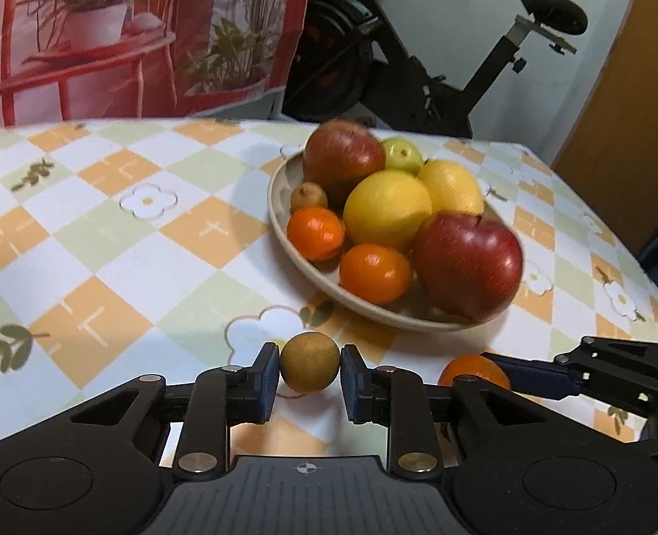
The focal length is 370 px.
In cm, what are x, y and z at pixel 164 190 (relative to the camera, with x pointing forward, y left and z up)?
(26.2, 12.5, 5.9)

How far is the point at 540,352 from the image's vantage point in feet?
0.786

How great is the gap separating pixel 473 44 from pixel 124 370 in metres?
1.446

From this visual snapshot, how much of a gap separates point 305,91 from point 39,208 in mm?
1232

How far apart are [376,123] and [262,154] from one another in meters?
1.183

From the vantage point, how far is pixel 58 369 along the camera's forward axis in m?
0.150

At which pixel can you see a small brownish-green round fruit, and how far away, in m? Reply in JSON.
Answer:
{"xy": [309, 362], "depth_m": 0.146}

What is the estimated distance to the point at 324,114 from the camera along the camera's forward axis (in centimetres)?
131.3

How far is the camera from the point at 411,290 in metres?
0.242

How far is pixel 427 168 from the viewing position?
26.7 cm

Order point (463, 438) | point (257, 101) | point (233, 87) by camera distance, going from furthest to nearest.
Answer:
point (257, 101)
point (233, 87)
point (463, 438)

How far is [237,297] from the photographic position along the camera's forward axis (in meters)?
0.214

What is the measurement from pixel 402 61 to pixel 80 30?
0.938 metres

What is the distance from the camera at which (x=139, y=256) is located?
0.214 metres

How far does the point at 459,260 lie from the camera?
18.7cm

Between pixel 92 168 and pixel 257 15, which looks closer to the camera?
pixel 92 168

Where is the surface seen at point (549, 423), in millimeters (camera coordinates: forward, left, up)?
(65, -48, -33)

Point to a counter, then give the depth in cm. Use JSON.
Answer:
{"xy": [66, 247], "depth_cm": 20.2}

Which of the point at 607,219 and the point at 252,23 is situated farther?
the point at 252,23
